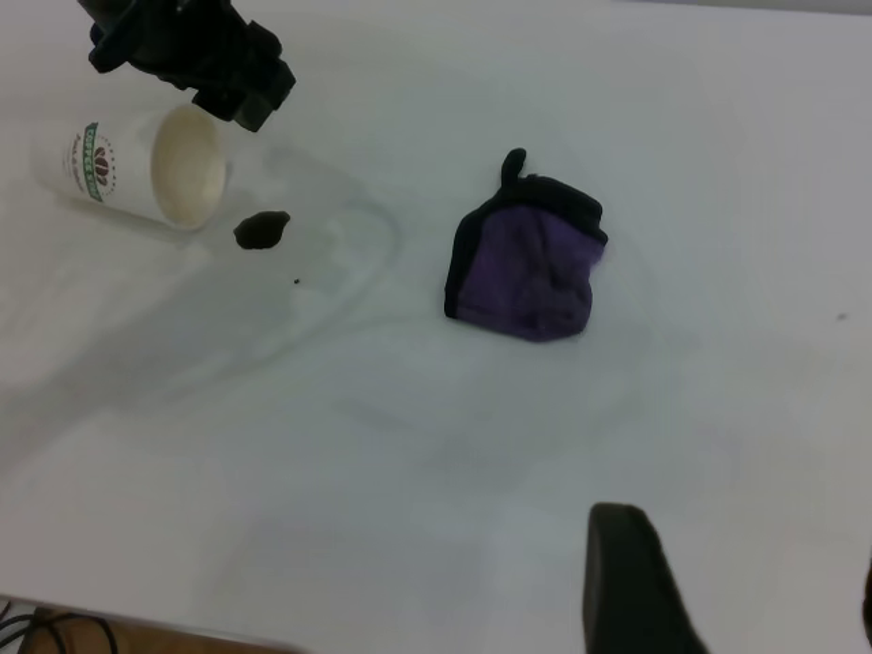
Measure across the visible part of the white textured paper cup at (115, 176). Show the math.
Actual size ≈ 12.8 cm
Opposite edges: (48, 186), (225, 162)
Apparent size = √((225 − 48)² + (186 − 162)²) = 179 px
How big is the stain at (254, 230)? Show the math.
Actual size ≈ 3.7 cm
Opposite edges: (235, 230), (284, 230)
Apparent size = 284 − 235 = 49 px
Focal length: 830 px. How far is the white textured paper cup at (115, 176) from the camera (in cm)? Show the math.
Depth = focal length × actual size / apparent size = 830 × 12.8 / 179 = 59.4 cm
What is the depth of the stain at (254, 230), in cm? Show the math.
Depth = focal length × actual size / apparent size = 830 × 3.7 / 49 = 62.7 cm
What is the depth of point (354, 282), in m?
0.58
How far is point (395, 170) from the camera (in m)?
0.64
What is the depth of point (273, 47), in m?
0.48
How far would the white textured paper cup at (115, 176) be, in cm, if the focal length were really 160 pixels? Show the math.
Depth = focal length × actual size / apparent size = 160 × 12.8 / 179 = 11.4 cm
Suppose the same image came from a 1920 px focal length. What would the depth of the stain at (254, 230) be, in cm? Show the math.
Depth = focal length × actual size / apparent size = 1920 × 3.7 / 49 = 145.0 cm
